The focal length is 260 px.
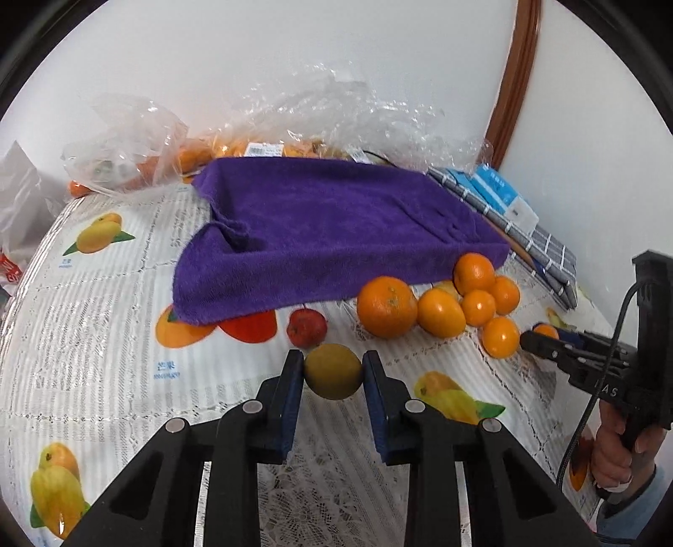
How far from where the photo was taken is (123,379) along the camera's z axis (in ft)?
0.353

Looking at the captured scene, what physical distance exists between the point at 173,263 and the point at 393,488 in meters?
0.216

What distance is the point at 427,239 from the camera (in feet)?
0.922

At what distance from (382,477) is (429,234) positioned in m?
0.264

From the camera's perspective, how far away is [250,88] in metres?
0.326

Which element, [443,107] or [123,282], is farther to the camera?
[443,107]

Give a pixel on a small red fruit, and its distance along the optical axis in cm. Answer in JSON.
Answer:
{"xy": [306, 327], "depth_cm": 14.8}

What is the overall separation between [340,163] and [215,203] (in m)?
0.208

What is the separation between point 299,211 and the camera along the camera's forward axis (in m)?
0.263

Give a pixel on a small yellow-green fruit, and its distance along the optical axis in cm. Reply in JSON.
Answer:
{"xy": [332, 371], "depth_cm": 10.6}

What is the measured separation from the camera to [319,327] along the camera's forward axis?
0.150m

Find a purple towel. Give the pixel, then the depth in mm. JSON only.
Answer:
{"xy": [328, 236], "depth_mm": 239}

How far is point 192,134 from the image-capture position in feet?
1.107

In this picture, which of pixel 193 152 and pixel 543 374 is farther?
pixel 193 152

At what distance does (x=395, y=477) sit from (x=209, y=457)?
0.092m

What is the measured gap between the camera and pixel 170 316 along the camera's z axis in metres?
0.147

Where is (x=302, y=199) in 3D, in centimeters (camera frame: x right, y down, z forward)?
(-3.4, -10.7, 28.4)

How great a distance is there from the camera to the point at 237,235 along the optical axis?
0.172 m

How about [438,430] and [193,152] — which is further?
[193,152]

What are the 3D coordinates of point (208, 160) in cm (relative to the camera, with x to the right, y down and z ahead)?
(-19.3, -20.5, 33.3)
